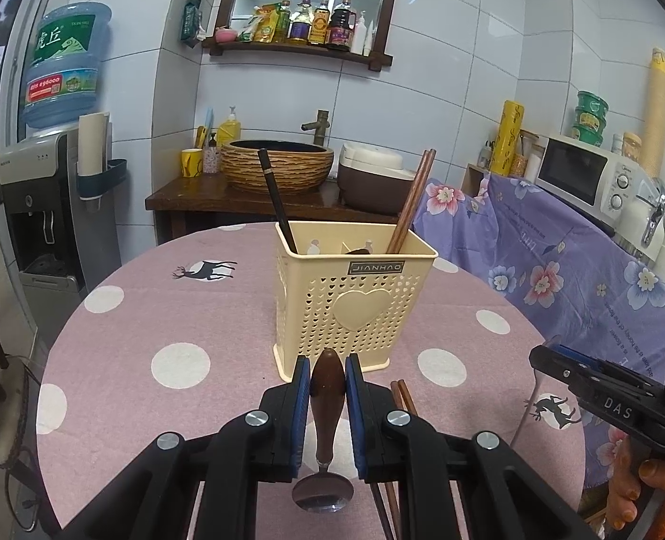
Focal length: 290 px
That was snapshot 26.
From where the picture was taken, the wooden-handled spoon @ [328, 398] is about 12 cm away.
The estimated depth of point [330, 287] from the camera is 24 cm.
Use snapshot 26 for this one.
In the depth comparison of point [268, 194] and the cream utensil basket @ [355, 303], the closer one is the cream utensil basket @ [355, 303].
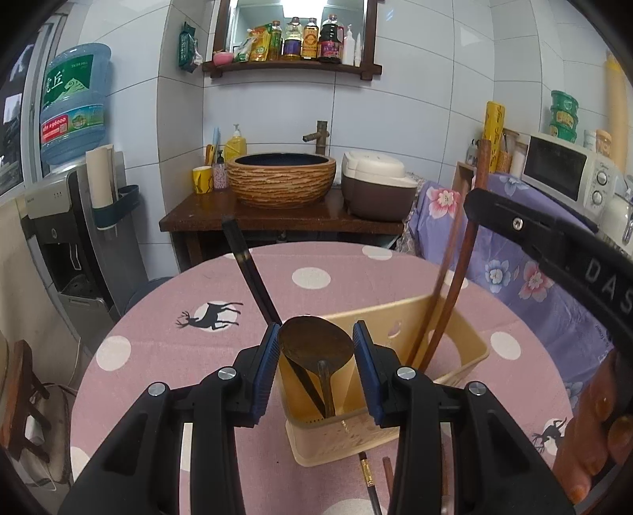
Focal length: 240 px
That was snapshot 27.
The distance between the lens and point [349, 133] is 99 cm.
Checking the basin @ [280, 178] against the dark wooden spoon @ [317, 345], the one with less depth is the dark wooden spoon.
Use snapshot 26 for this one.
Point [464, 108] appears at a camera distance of 114 cm.
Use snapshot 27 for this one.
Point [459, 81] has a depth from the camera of 81 cm.
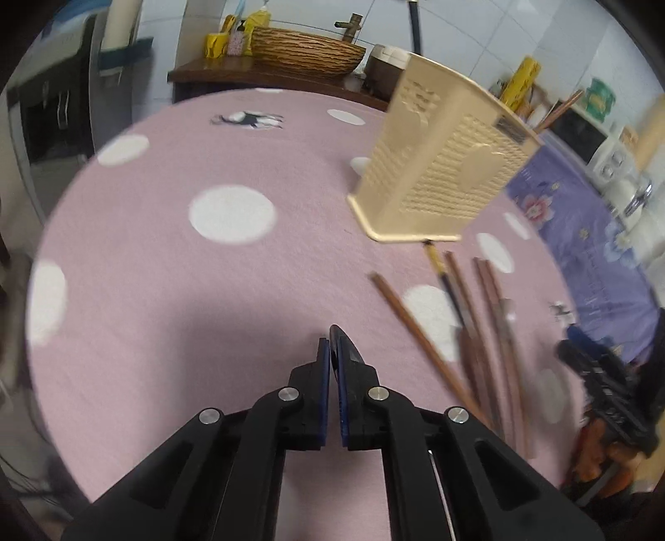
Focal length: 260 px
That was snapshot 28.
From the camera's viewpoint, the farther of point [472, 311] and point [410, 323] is point [472, 311].
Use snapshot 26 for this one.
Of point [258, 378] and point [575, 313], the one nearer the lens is point [258, 378].
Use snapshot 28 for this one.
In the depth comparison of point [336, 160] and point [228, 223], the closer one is point [228, 223].
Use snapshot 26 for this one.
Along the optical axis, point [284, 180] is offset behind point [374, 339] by 53 cm.
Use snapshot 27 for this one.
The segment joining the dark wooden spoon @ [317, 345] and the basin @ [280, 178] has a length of 62 cm.
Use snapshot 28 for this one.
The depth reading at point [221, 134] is 26 cm.
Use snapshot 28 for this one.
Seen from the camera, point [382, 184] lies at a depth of 20 cm.
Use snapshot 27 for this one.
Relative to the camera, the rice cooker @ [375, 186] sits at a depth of 64 cm.
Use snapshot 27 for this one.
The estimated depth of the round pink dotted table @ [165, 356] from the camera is 28 cm.
